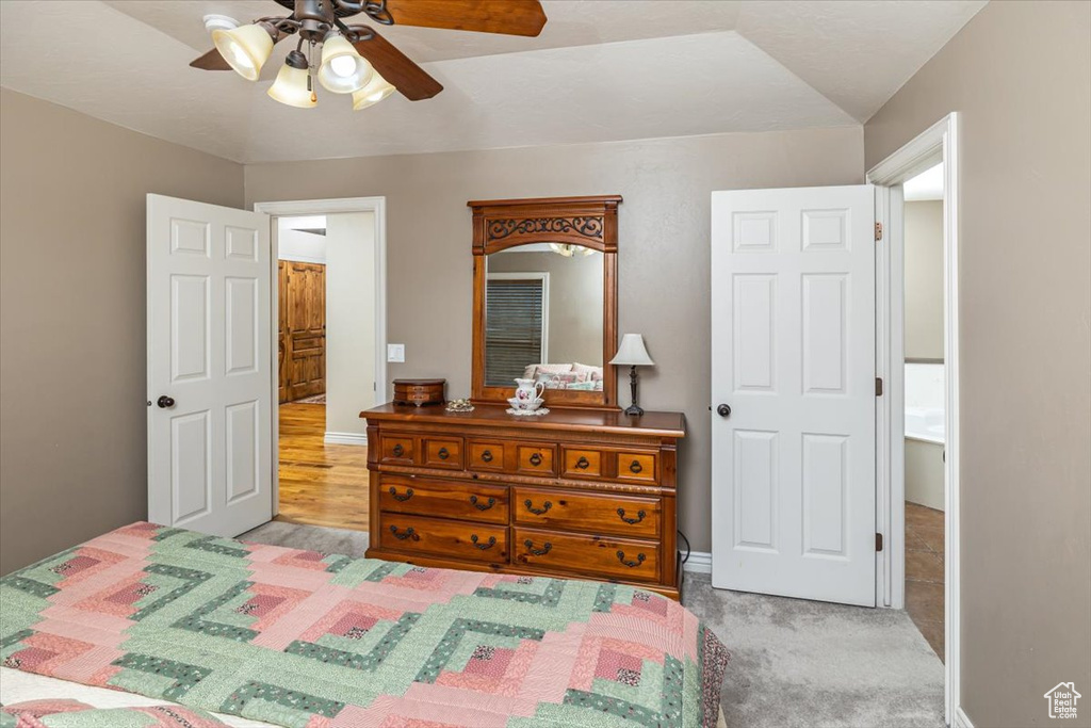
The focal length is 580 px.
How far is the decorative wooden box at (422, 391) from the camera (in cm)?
335.0
